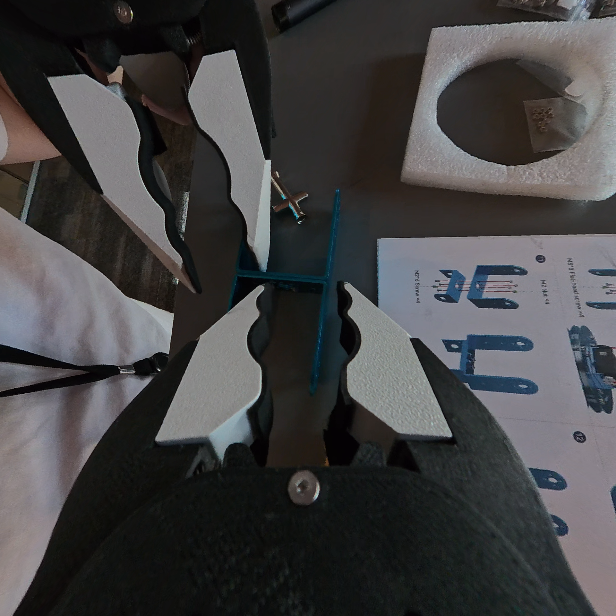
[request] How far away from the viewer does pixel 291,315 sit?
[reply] Looks like 0.170 metres.
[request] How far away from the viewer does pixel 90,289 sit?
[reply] Looks like 0.255 metres.
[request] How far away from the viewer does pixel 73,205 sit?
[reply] Looks like 1.777 metres.
